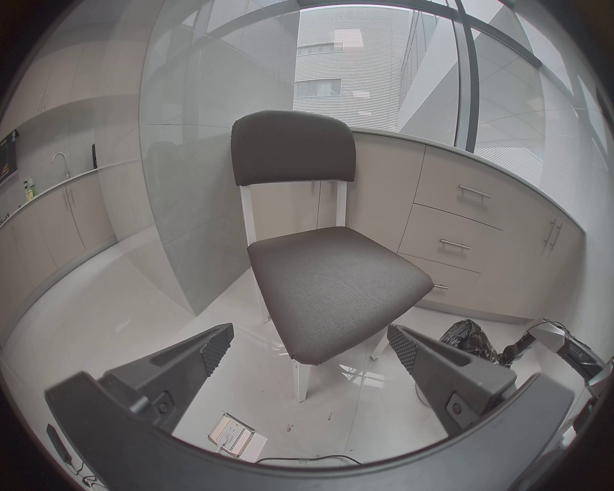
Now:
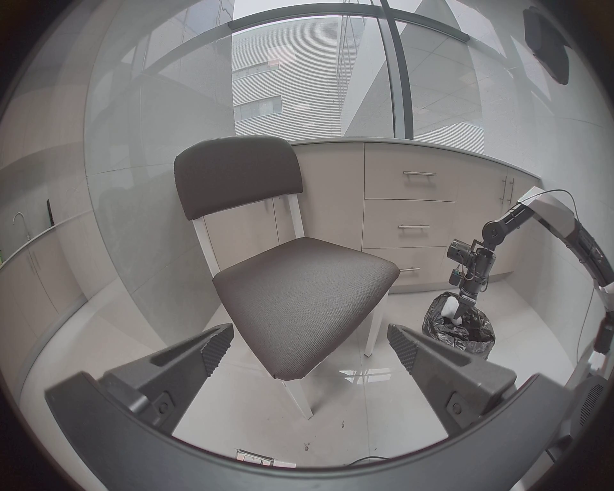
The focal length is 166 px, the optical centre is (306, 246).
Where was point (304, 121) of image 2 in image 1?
[361, 109]
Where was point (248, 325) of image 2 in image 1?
[277, 301]
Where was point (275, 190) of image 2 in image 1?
[328, 173]
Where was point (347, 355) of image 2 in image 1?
[355, 353]
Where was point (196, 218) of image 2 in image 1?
[245, 184]
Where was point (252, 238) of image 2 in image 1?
[292, 216]
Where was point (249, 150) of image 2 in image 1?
[309, 128]
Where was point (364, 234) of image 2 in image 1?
[403, 238]
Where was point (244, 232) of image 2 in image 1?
[285, 208]
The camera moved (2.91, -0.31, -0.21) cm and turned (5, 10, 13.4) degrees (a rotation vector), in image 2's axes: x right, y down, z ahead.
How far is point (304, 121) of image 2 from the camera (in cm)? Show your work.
In image 1: (361, 109)
Lens distortion: too large to triangulate
Estimated depth ≈ 105.9 cm
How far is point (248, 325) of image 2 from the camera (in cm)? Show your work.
In image 1: (277, 301)
Lens distortion: too large to triangulate
Estimated depth ≈ 25.9 cm
